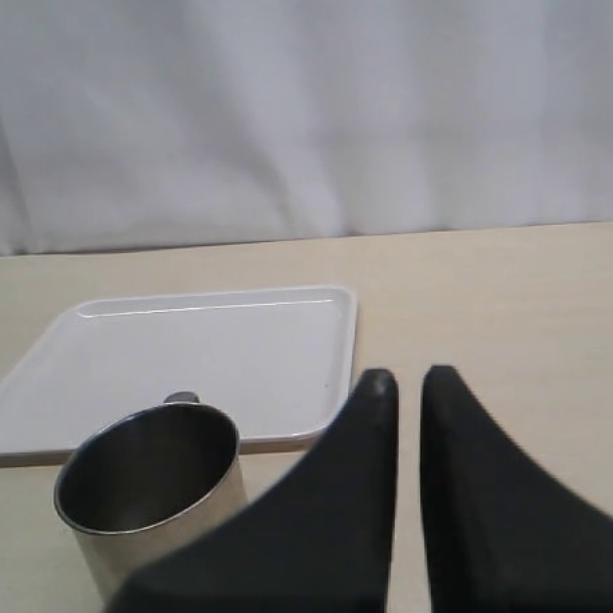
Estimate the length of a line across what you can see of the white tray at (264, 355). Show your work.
Physical size ≈ 27.5 cm
Edges: (3, 380), (351, 362)
Size in the image = √((351 - 3)² + (380 - 362)²) = 348 px
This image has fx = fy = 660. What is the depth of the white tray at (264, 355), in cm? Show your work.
Distance from the camera = focal length × physical size / size in the image = 660 × 27.5 / 348 = 52.2 cm
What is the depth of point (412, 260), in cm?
68.1
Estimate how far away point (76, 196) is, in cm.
71.9
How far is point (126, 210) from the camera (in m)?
0.728
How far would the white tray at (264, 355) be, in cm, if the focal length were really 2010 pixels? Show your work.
Distance from the camera = focal length × physical size / size in the image = 2010 × 27.5 / 348 = 158.8 cm
